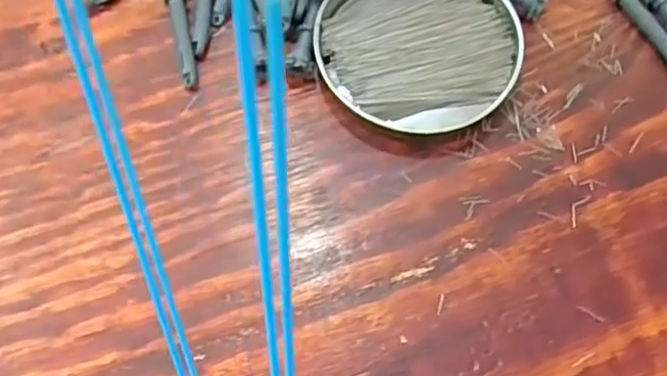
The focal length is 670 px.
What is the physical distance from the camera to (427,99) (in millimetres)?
438

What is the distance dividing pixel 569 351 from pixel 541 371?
0.067 feet

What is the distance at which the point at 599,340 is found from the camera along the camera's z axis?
1.260 feet

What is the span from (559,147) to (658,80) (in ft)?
0.298

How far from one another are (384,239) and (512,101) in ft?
0.425

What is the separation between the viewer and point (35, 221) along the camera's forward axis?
41.3cm

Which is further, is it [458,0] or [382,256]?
[458,0]

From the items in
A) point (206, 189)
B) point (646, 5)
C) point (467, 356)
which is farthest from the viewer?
point (646, 5)

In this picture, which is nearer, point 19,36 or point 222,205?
point 222,205

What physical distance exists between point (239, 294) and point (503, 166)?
184 mm

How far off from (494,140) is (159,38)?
0.235 meters

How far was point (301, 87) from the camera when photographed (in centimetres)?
45.0

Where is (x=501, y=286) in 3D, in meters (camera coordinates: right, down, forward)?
(0.100, 0.059, 0.397)

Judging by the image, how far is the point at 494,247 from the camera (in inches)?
16.02

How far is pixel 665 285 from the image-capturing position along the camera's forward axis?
0.397 metres

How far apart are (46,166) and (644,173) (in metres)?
0.378

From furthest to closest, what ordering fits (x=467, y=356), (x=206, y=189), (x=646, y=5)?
(x=646, y=5) > (x=206, y=189) > (x=467, y=356)

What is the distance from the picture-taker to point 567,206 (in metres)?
0.419

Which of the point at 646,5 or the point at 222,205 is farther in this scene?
the point at 646,5

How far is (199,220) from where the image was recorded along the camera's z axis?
41.3 centimetres

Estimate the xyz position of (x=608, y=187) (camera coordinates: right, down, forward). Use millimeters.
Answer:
(174, 0, 422)

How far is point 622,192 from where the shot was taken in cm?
42.0

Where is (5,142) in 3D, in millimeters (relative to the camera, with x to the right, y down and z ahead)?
(-208, -29, 435)
